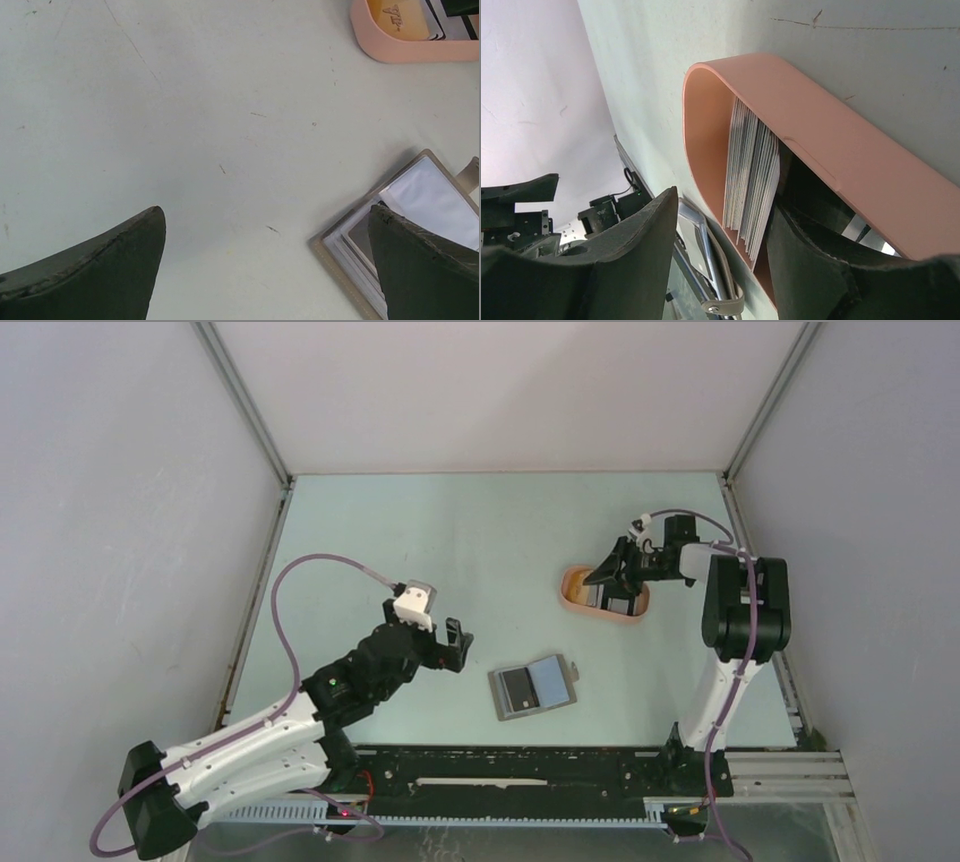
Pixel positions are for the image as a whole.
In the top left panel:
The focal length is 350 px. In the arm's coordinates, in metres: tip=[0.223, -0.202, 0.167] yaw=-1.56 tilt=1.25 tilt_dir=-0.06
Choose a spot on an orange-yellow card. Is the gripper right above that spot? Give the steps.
Orange-yellow card: pixel (397, 14)
Where the gripper would land: (230, 260)
Offset right in the picture ≈ 0.172 m
Offset up in the picture ≈ 0.266 m
Picture right, in the arm's axes = (cos(yaw), sin(yaw)) = (cos(-1.56), sin(-1.56)) = (0.011, -1.000)
Picture up, in the arm's axes = (-sin(yaw), cos(yaw)) = (1.000, 0.011)
Move = offset right · picture right + offset up · picture up = 0.172 · (0.011, -1.000) + 0.266 · (1.000, 0.011) = (0.268, -0.169) m
New position = tip + move = (0.223, -0.202) + (0.268, -0.169) = (0.491, -0.371) m
Length of the move = √(0.268² + (-0.169)²) = 0.317 m
Lined up (within 0.02 m)? 0.317 ≥ 0.02, so no
